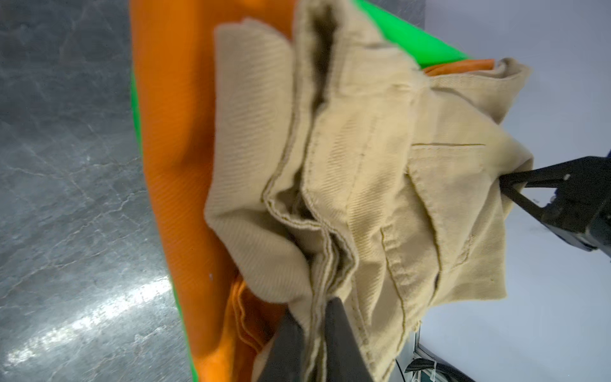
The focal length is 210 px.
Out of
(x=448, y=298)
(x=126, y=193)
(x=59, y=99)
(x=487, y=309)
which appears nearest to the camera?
(x=59, y=99)

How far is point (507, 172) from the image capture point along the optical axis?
0.727 feet

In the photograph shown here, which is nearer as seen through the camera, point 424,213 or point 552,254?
point 424,213

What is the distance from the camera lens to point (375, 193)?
13.2 cm

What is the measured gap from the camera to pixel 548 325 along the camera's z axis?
14.36 inches

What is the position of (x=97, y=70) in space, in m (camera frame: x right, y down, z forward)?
(-0.129, -0.068, 0.131)

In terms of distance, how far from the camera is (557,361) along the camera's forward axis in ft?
1.206

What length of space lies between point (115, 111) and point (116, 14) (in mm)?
55

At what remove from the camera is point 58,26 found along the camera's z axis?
0.119 metres

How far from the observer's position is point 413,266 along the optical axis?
173 mm

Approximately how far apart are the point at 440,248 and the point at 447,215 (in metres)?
0.029

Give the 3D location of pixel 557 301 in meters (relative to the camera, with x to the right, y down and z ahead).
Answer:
(0.408, 0.173, 0.347)

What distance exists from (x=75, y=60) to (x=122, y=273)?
132mm

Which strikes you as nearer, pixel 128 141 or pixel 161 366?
pixel 128 141

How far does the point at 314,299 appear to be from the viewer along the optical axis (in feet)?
0.237

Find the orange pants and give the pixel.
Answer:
(175, 131)

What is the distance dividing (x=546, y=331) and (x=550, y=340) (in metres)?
0.016

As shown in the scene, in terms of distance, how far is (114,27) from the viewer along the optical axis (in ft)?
0.435
